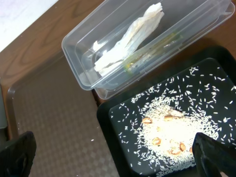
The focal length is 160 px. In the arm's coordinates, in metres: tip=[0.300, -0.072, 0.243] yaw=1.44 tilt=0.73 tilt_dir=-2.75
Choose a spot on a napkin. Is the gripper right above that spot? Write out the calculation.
Napkin: pixel (128, 39)
Spot straight below the gripper: (163, 126)
Gap right in the picture ~ -0.063 m
Gap up in the picture ~ 0.189 m
Picture right, in the arm's axes = (cos(yaw), sin(yaw)) = (cos(1.44), sin(1.44)) = (0.130, 0.991)
Picture up, in the arm's axes = (-sin(yaw), cos(yaw)) = (-0.991, 0.130)
Move = gap right * picture right + gap up * picture up = -0.063 * (0.130, 0.991) + 0.189 * (-0.991, 0.130) = (-0.195, -0.038) m
Goal = tip + move = (0.300, -0.072) + (-0.195, -0.038) = (0.105, -0.110) m
Distance to move = sqrt((-0.195)**2 + (-0.038)**2) = 0.199 m
Lined up (within 0.02 m)? 0.199 >= 0.02, so no
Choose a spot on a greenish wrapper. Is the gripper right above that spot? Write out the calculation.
Greenish wrapper: pixel (152, 55)
Spot straight below the gripper: (163, 126)
Gap right in the picture ~ -0.012 m
Gap up in the picture ~ 0.143 m
Picture right, in the arm's axes = (cos(yaw), sin(yaw)) = (cos(1.44), sin(1.44)) = (0.130, 0.991)
Picture up, in the arm's axes = (-sin(yaw), cos(yaw)) = (-0.991, 0.130)
Move = gap right * picture right + gap up * picture up = -0.012 * (0.130, 0.991) + 0.143 * (-0.991, 0.130) = (-0.143, 0.007) m
Goal = tip + move = (0.300, -0.072) + (-0.143, 0.007) = (0.157, -0.065) m
Distance to move = sqrt((-0.143)**2 + 0.007**2) = 0.143 m
Lined up (within 0.02 m)? 0.143 >= 0.02, so no
